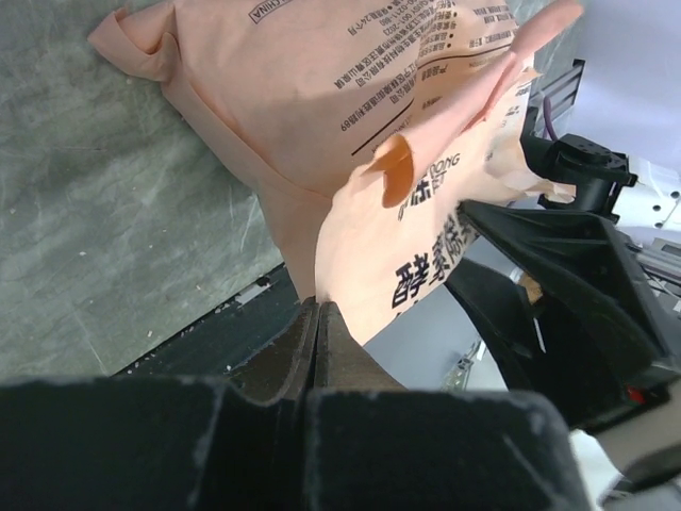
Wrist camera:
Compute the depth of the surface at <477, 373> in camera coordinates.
About 894 millimeters
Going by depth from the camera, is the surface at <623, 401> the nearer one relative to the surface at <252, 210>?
Yes
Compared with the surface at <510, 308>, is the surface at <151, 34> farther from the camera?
No
